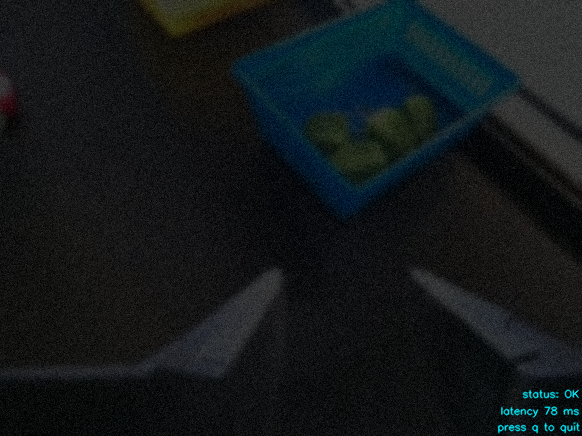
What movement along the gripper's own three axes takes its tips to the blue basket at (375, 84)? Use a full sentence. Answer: In the end effector's own frame, reaching the blue basket at (375, 84) takes a move of 3.5 cm right, 4.6 cm up and 23.2 cm forward.
